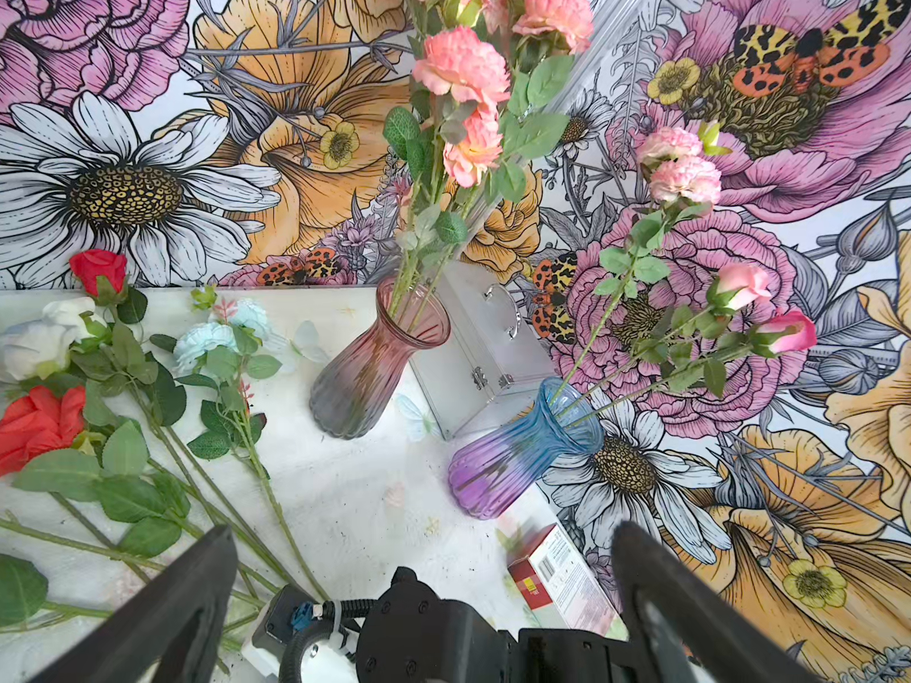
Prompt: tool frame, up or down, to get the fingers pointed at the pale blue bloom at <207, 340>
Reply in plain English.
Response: Move down.

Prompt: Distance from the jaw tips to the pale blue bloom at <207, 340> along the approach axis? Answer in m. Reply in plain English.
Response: The pale blue bloom at <207, 340>: 0.338m.

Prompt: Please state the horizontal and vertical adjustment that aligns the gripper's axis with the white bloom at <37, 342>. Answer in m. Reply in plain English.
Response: The gripper should go 0.364m to the left and 0.082m down.

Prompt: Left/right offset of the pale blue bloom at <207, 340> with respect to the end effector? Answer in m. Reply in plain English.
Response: Around 0.261m to the left.

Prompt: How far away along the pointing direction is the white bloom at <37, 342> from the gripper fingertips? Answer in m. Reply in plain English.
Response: I'd say 0.250m.

